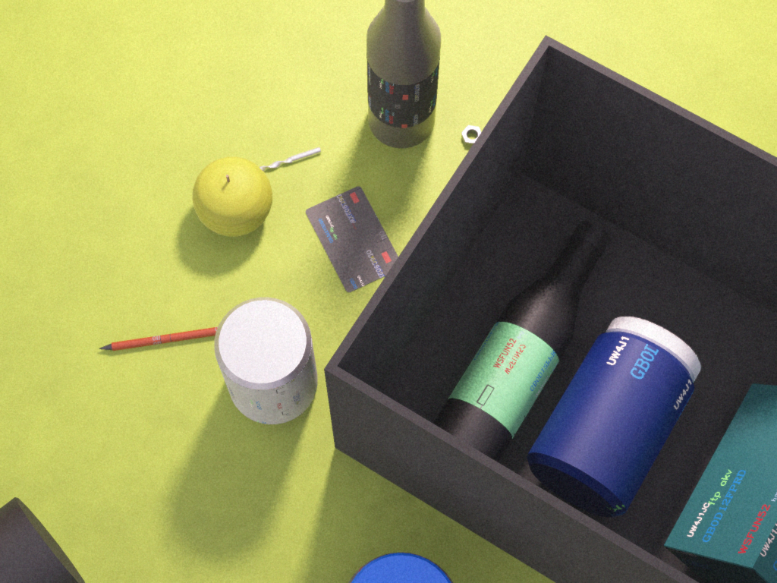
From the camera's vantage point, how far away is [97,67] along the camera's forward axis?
4.055 ft

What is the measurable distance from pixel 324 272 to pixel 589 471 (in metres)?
0.29

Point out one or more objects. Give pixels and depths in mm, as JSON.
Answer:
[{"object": "jar", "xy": [615, 416], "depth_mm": 1033}, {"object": "nut", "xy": [467, 131], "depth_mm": 1209}]

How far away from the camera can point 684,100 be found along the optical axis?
4.025 ft

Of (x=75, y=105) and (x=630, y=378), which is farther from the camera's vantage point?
(x=75, y=105)

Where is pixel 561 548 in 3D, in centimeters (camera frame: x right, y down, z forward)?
(12.3, 18.2, 96.5)

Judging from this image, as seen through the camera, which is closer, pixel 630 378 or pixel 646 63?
pixel 630 378

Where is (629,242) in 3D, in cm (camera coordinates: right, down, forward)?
(20.8, -4.2, 117.6)

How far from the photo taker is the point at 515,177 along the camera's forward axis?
46.67 inches

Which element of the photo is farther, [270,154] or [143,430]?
[270,154]

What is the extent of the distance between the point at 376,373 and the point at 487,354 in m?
0.09

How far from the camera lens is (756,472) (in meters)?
1.03

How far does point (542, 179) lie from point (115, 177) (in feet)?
1.23

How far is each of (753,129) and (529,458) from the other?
1.255ft

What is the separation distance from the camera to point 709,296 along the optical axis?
1.16 meters

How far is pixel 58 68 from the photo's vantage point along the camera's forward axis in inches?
48.65

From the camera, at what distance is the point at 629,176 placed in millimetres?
1094

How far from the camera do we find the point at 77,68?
48.65 inches
